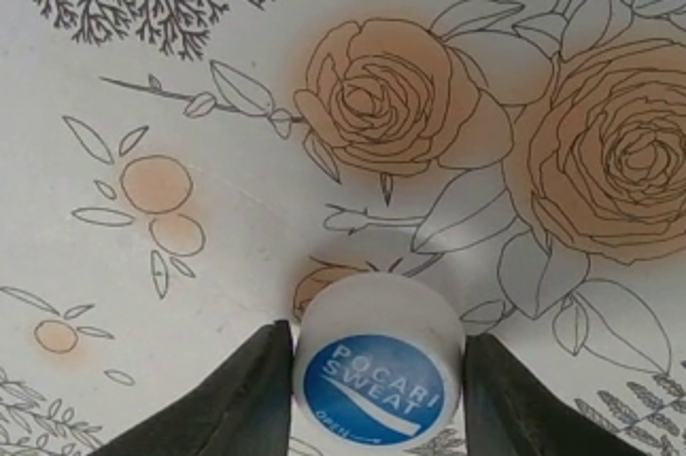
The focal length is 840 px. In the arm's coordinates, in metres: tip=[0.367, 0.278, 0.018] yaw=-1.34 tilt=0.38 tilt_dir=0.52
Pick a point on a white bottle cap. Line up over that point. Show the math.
White bottle cap: at (379, 346)
Where the gripper would land: (376, 345)
Gap right in the image ≈ 0.002 m
Gap up in the image ≈ 0.007 m
Image right, in the arm's axes = (cos(yaw), sin(yaw)) = (cos(-1.34), sin(-1.34)) = (0.229, -0.973)
Image up, in the arm's axes = (-sin(yaw), cos(yaw)) = (0.973, 0.229)
Move = gap right · image right + gap up · image up = 0.002 · (0.229, -0.973) + 0.007 · (0.973, 0.229) = (0.007, 0.000) m
Target = tip + move = (0.367, 0.278) + (0.007, 0.000) = (0.374, 0.278) m
Distance to move = √(0.007² + 0.000²) = 0.007 m
Lined up to begin with (within 0.02 m)? 0.007 < 0.02, so yes
